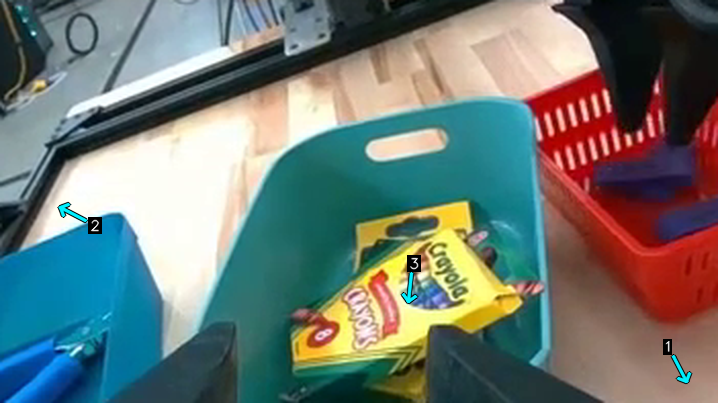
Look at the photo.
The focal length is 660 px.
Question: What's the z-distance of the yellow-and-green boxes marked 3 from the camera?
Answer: 30.1 cm or so.

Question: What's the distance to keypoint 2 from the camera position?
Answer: 58.4 cm from the camera.

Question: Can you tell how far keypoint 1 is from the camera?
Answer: It's 27.0 cm away.

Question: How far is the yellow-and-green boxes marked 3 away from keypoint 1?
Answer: I'd say 11.1 cm.

